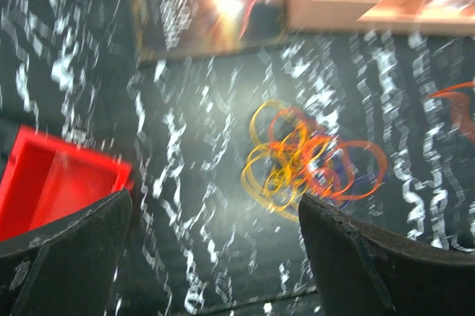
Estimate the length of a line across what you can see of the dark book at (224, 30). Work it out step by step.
Actual span ≈ 19.9 cm
Edges: (135, 30), (285, 30)
Apparent span = 285 − 135 = 150 px
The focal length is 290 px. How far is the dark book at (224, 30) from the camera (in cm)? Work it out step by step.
Distance = focal length × actual span / apparent span = 290 × 19.9 / 150 = 38.5 cm
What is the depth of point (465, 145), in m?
0.427
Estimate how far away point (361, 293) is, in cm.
8.3
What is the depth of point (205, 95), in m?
0.389
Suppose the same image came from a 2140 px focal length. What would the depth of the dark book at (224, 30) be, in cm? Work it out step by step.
Distance = focal length × actual span / apparent span = 2140 × 19.9 / 150 = 283.9 cm
